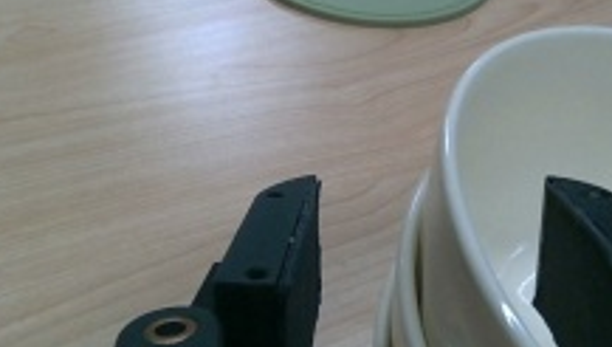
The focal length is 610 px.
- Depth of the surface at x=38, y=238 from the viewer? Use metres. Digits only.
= 0.229
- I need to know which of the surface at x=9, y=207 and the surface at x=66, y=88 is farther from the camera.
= surface at x=66, y=88
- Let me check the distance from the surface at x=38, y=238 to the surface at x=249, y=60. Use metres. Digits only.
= 0.128
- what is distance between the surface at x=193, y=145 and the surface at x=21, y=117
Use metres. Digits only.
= 0.074
